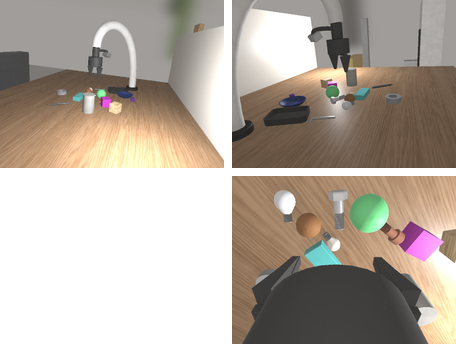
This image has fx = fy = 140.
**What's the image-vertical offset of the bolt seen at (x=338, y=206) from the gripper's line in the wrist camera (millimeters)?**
Just 29 mm up.

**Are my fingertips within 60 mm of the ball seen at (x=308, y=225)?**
no

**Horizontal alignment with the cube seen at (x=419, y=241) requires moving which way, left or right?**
Going by the photo, right.

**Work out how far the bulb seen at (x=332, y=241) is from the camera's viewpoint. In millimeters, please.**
About 245 mm.

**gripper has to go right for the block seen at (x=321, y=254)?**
no

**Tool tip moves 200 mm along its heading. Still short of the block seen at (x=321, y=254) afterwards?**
no

